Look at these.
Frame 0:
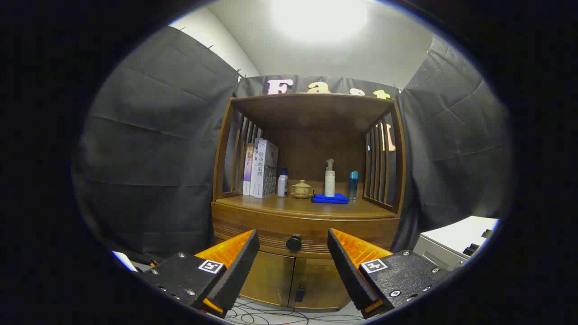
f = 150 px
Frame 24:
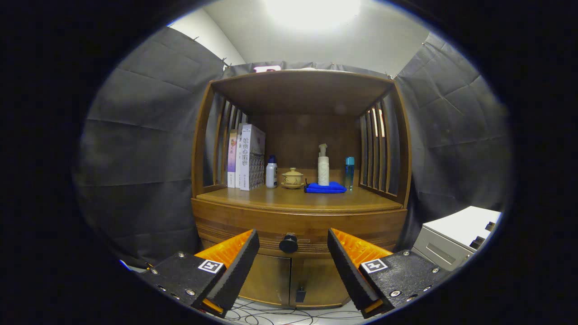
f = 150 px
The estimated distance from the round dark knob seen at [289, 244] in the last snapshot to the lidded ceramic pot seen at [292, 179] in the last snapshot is 0.31 m.
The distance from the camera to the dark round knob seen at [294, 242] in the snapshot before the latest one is 0.29 m.
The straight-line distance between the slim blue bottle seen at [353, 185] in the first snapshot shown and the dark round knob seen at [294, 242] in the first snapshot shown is 0.41 m.
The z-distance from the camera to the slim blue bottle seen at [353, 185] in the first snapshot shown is 0.59 m.
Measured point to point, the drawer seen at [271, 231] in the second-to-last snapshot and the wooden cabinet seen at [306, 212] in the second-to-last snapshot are 0.11 m apart.
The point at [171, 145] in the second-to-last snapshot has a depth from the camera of 0.70 m.
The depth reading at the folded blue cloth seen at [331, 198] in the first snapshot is 0.51 m.
